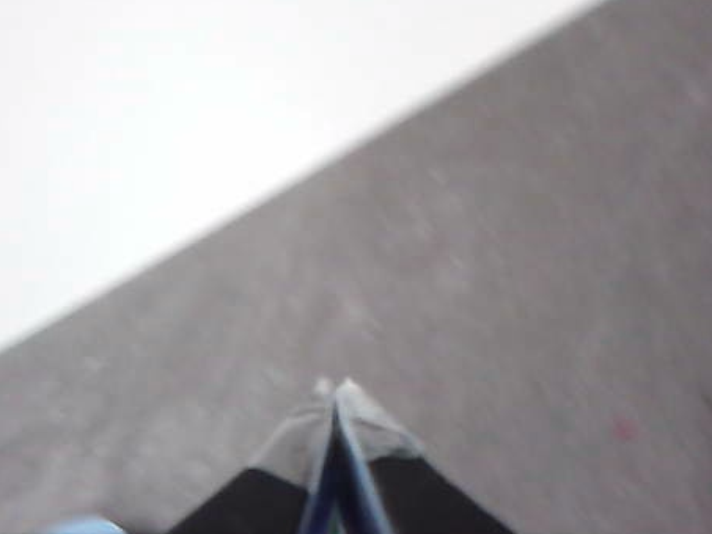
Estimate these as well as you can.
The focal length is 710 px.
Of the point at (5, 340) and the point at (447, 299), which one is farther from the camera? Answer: point at (5, 340)
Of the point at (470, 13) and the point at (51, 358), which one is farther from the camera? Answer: point at (51, 358)
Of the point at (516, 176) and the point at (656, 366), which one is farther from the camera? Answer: point at (516, 176)
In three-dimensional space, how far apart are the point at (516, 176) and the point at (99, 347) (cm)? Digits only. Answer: 49.9
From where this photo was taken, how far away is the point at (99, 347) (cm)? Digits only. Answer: 78.6
